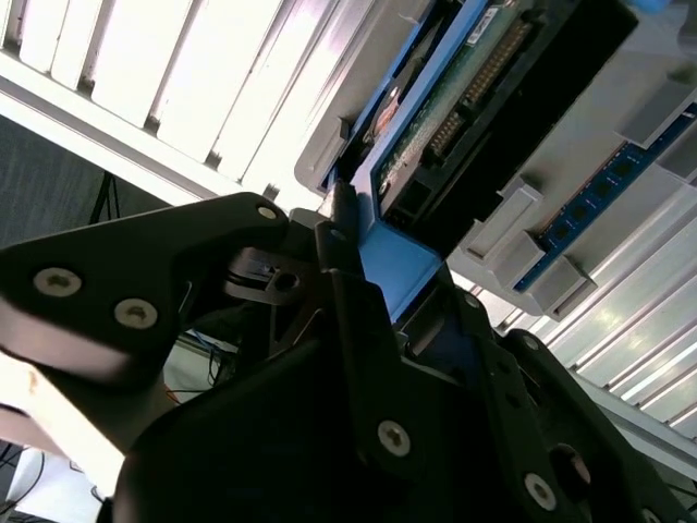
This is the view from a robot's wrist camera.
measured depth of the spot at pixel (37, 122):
25.2cm
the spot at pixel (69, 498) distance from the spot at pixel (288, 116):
189.4cm
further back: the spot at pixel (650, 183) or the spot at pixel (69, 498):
the spot at pixel (69, 498)
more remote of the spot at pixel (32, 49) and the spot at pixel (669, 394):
the spot at pixel (669, 394)
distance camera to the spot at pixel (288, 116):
24.9cm
